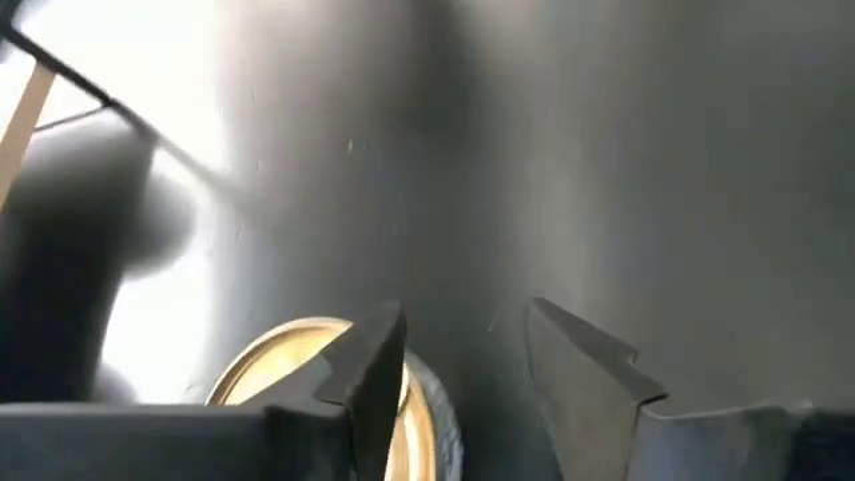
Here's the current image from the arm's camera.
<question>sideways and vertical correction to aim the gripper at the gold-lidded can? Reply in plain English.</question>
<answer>Jog 6.1cm left and 3.2cm down.</answer>
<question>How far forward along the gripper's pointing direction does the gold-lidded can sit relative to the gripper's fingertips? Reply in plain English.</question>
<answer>Looks like 3.7cm.</answer>
